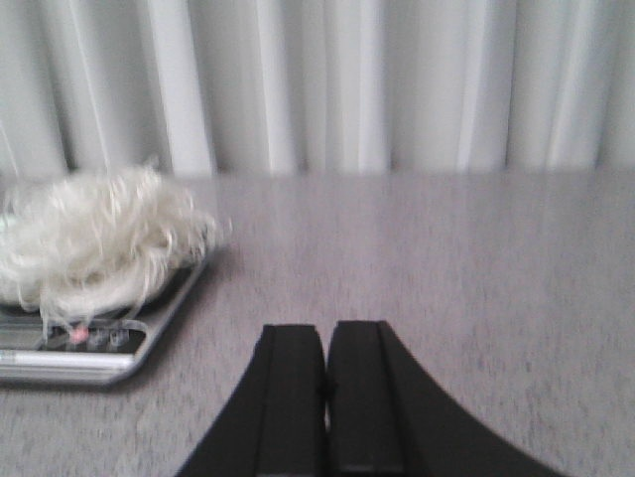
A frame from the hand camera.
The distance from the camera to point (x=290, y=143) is 0.71 metres.
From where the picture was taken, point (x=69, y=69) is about 0.71 metres away.
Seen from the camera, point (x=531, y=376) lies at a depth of 0.32 metres.
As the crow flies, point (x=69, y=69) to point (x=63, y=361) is 0.53 metres.
